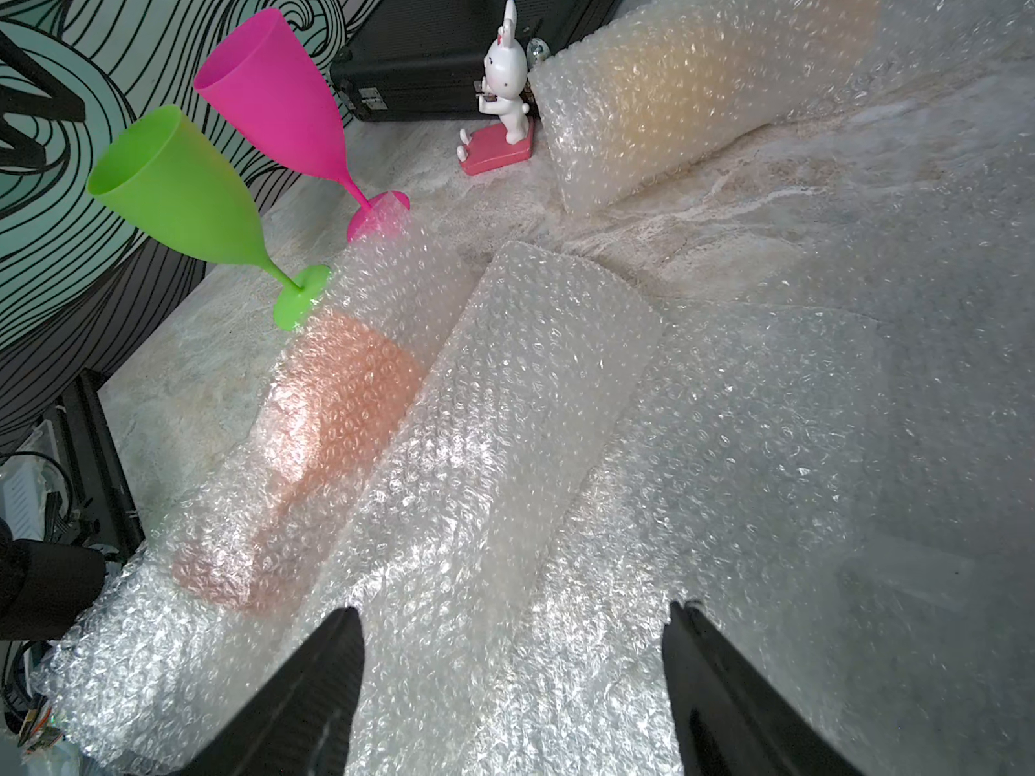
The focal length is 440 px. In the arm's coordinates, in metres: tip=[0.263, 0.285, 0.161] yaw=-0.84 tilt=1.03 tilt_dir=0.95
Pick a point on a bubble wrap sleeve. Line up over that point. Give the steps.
Bubble wrap sleeve: at (692, 71)
Spot straight below the gripper: (604, 649)
Gap right in the picture ≈ 0.100 m
Gap up in the picture ≈ 0.304 m
Picture right, in the arm's axes = (cos(yaw), sin(yaw)) = (cos(-0.84), sin(-0.84)) = (0.667, -0.745)
Picture up, in the arm's axes = (-sin(yaw), cos(yaw)) = (0.745, 0.667)
Move = gap right · picture right + gap up · picture up = 0.100 · (0.667, -0.745) + 0.304 · (0.745, 0.667) = (0.293, 0.128) m
New position = tip + move = (0.263, 0.285) + (0.293, 0.128) = (0.556, 0.413) m
Length of the move = √(0.293² + 0.128²) = 0.320 m
Lined up already (within 0.02 m)? 0.320 ≥ 0.02, so no
